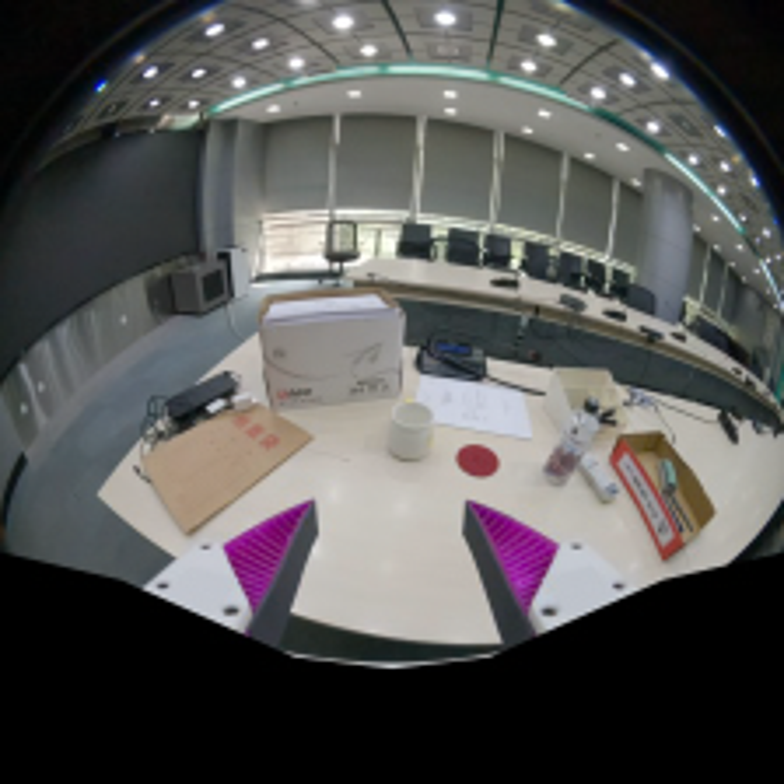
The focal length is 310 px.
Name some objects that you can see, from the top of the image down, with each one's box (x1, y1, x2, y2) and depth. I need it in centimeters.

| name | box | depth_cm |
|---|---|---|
| black office chair | [396, 220, 434, 262] | 433.4 |
| black office chair | [326, 220, 360, 276] | 444.4 |
| black office chair | [444, 228, 480, 266] | 424.5 |
| black office chair | [483, 234, 511, 270] | 451.4 |
| black office chair | [522, 242, 556, 284] | 429.3 |
| black office chair | [556, 252, 584, 290] | 445.3 |
| black office chair | [584, 259, 609, 298] | 467.3 |
| black office chair | [609, 270, 630, 298] | 470.3 |
| black office chair | [623, 284, 658, 315] | 260.2 |
| white cardboard box | [259, 287, 406, 410] | 63.2 |
| white paper sheet | [266, 294, 392, 322] | 71.2 |
| small white box | [546, 368, 626, 441] | 68.7 |
| black power adapter | [164, 371, 238, 427] | 61.2 |
| white paper sheet | [416, 374, 532, 438] | 75.8 |
| clear plastic bottle | [542, 399, 598, 486] | 47.1 |
| white mug | [388, 402, 434, 462] | 63.4 |
| brown paper envelope | [144, 406, 312, 532] | 49.3 |
| red round coaster | [458, 444, 500, 476] | 60.2 |

